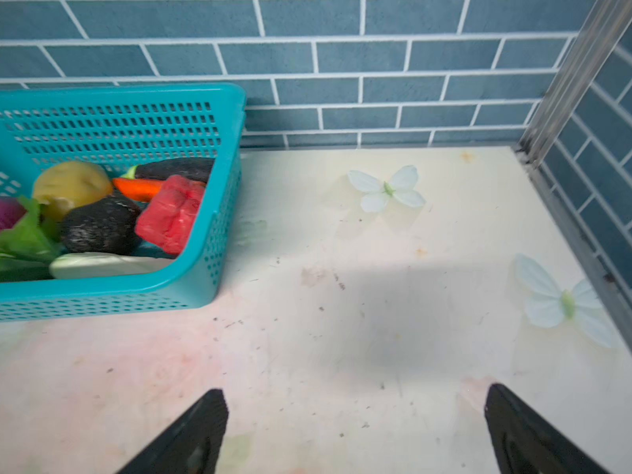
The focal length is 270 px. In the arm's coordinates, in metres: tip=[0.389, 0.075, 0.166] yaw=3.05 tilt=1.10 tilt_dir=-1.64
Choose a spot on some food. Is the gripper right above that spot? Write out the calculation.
Food: at (73, 183)
Going straight down, the gripper lands at: (357, 434)
Offset right in the picture ≈ -0.319 m
Offset up in the picture ≈ 0.223 m
Picture right, in the arm's axes = (cos(yaw), sin(yaw)) = (cos(3.05), sin(3.05)) = (-0.996, 0.091)
Picture up, in the arm's axes = (-sin(yaw), cos(yaw)) = (-0.091, -0.996)
Move = offset right * picture right + offset up * picture up = -0.319 * (-0.996, 0.091) + 0.223 * (-0.091, -0.996) = (0.297, -0.251) m
Goal = tip + move = (0.389, 0.075) + (0.297, -0.251) = (0.686, -0.176) m
Distance to move = sqrt(0.297^2 + (-0.251)^2) = 0.389 m
Lined up (within 0.02 m)? 0.389 >= 0.02, so no
